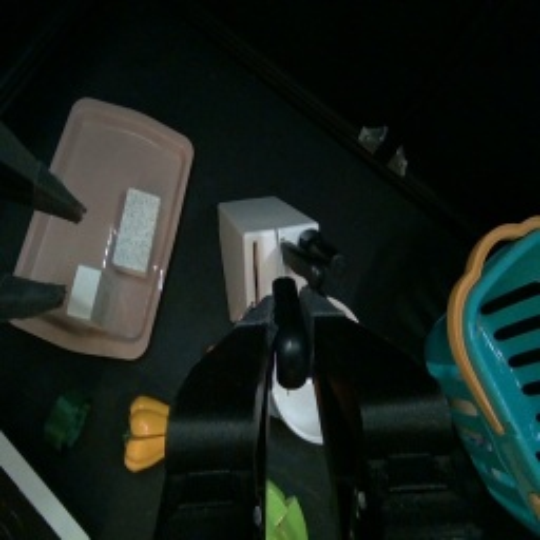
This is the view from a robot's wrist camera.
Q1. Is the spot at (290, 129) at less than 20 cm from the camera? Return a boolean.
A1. false

